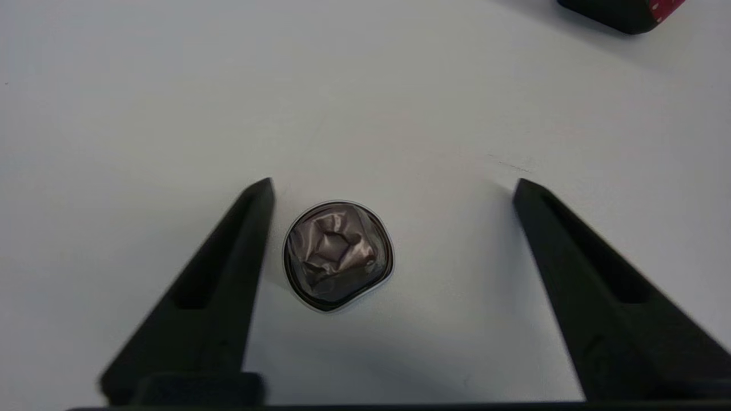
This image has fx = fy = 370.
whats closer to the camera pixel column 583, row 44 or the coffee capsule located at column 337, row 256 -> coffee capsule located at column 337, row 256
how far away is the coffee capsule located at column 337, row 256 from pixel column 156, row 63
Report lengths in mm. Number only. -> 108
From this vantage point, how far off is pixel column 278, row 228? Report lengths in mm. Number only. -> 124
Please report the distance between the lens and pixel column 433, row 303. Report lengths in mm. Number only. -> 120
